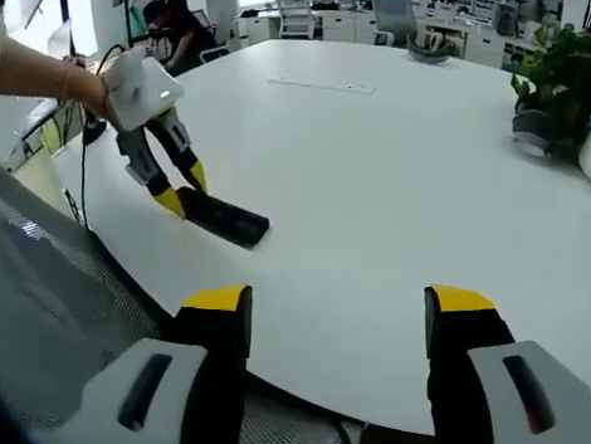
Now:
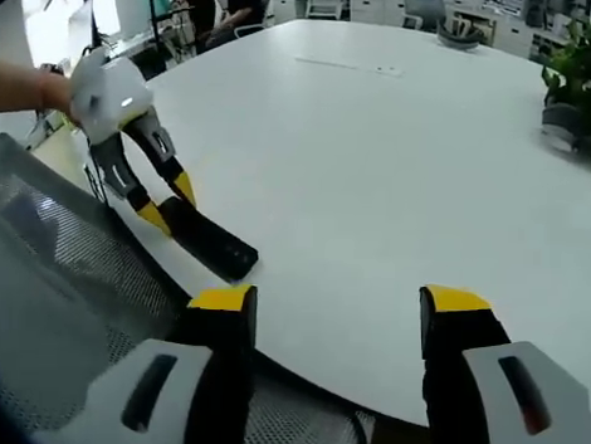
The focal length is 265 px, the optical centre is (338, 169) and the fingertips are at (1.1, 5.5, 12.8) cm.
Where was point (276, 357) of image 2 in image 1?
[263, 374]
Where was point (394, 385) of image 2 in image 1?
[385, 391]
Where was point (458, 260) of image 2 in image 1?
[441, 267]
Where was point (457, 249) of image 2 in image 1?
[438, 256]
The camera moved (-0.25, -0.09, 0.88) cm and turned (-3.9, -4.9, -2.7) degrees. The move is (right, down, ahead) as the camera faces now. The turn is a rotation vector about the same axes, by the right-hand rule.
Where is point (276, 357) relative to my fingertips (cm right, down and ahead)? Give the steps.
Same point in image 1: (263, 374)
Lens distortion: too large to triangulate
Depth by eye ≈ 17.1 cm
Right of the camera ≈ -5.1 cm
Down from the camera ≈ 15.3 cm
Offset = (right, down, depth) - fingertips = (-5.1, 15.3, 17.1) - (1.1, 5.5, 12.8) = (-6.2, 9.8, 4.3) cm
Between the fingers? no
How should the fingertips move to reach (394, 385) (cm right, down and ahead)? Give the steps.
Same point in image 1: (385, 391)
Lens distortion: too large to triangulate
Depth by eye ≈ 15.1 cm
Right of the camera ≈ 4.3 cm
Down from the camera ≈ 16.8 cm
Offset = (right, down, depth) - fingertips = (4.3, 16.8, 15.1) - (1.1, 5.5, 12.8) = (3.2, 11.3, 2.3) cm
Between the fingers? no
